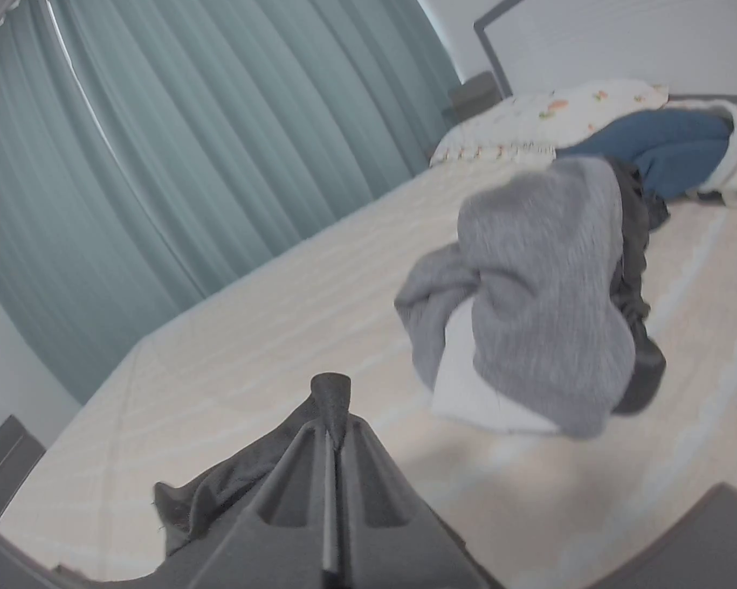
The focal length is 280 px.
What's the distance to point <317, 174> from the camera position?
119.9 centimeters, roughly.

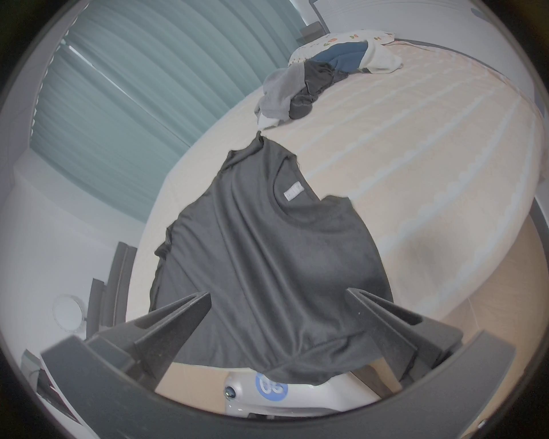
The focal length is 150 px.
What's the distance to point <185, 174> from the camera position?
72.5 centimeters, roughly.

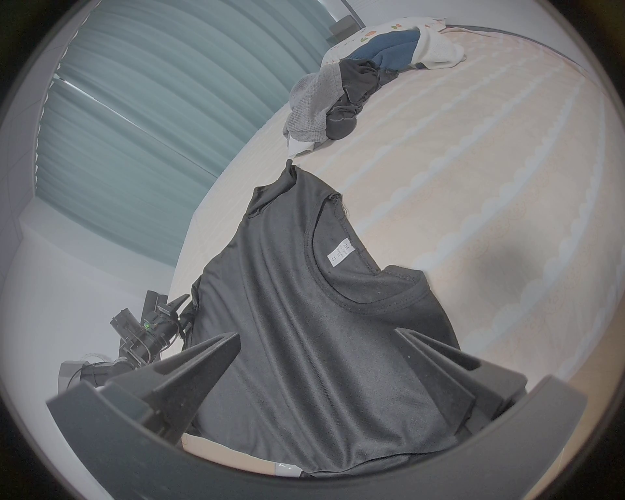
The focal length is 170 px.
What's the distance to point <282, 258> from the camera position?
24.3 centimeters, roughly.

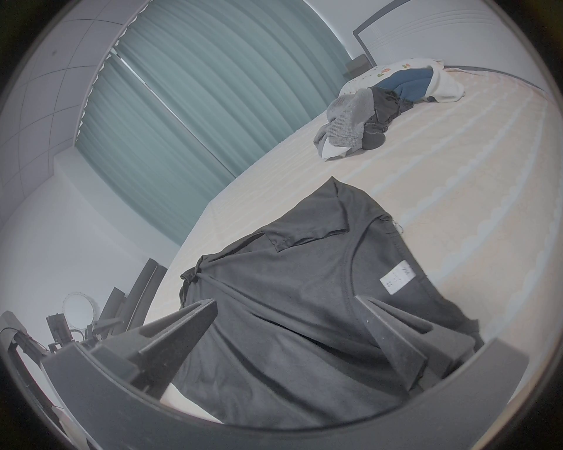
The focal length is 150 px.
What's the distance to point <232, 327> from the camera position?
20.8 centimeters, roughly.

